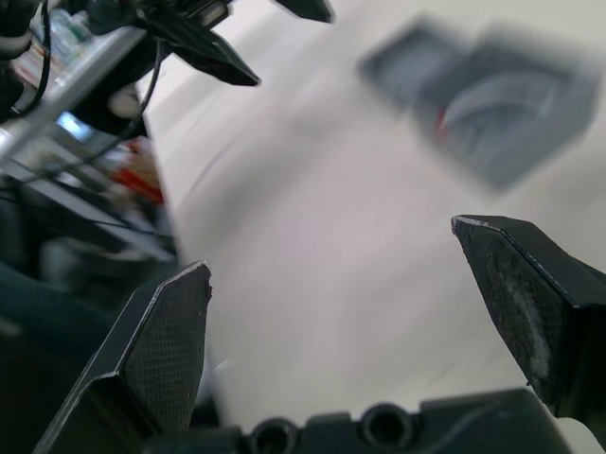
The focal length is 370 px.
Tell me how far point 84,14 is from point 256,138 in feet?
0.522

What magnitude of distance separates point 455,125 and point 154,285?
239 millimetres

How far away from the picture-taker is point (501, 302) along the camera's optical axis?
0.083m

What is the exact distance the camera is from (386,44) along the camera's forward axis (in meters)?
0.345

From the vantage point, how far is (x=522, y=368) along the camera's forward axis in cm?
7.7

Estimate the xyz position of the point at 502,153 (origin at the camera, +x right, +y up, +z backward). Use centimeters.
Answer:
(12.3, 4.3, -23.0)

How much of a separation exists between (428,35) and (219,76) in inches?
7.41

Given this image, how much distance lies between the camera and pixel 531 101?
0.241 m

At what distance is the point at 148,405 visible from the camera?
0.065 meters

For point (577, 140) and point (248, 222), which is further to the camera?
point (248, 222)

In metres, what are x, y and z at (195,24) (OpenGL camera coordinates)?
(-0.074, 0.134, -0.248)

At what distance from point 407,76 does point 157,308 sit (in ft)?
0.954

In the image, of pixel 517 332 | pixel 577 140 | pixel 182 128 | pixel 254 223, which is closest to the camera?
pixel 517 332

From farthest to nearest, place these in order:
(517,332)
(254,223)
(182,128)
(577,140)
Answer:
(182,128)
(254,223)
(577,140)
(517,332)

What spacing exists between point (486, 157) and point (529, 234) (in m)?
0.177

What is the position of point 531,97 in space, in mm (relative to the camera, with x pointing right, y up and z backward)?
(150, 83, -243)

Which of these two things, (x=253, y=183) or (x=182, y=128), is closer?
(x=253, y=183)

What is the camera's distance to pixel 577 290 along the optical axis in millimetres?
61

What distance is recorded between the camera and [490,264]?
0.284ft

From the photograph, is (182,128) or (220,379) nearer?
(220,379)

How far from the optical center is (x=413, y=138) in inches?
10.58

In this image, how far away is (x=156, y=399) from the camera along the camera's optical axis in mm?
68
